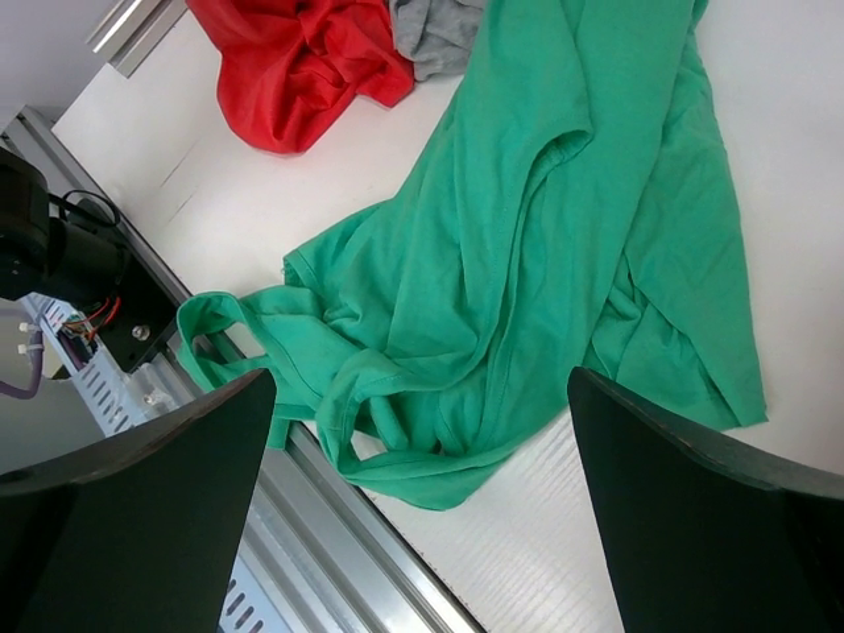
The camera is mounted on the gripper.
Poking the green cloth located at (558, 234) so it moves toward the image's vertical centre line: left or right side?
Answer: right
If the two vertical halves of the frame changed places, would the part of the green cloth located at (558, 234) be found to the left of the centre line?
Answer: yes
